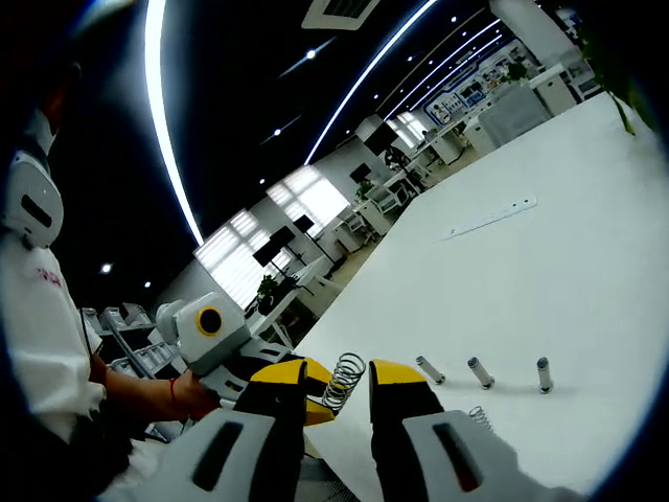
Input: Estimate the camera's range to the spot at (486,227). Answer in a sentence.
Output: From where the picture was taken, the spot at (486,227) is about 0.4 meters away.
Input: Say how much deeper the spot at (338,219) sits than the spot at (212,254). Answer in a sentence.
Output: Behind the spot at (212,254), at a greater camera distance, sits the spot at (338,219), by 1.3 meters.
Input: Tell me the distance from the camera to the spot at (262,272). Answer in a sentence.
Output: Measured from the camera, the spot at (262,272) is 4.6 meters away.
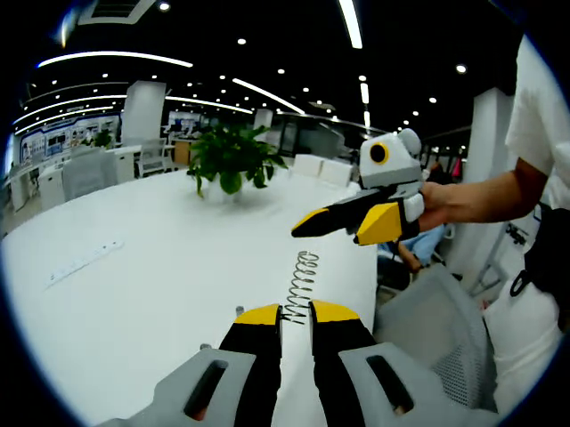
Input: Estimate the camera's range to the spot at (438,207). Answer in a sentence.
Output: From where the picture was taken, the spot at (438,207) is about 0.2 meters away.
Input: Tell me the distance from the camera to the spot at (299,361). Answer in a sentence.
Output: Measured from the camera, the spot at (299,361) is 0.2 meters away.
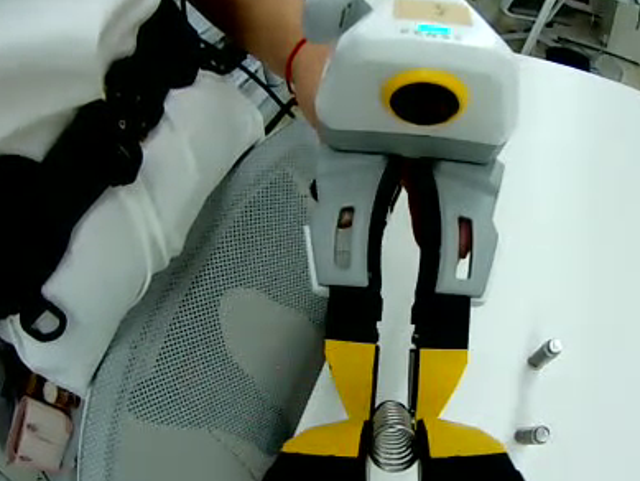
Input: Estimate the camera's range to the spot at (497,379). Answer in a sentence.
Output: From where the picture was taken, the spot at (497,379) is about 0.3 meters away.
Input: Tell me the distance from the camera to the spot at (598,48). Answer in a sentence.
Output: Measured from the camera, the spot at (598,48) is 1.7 meters away.
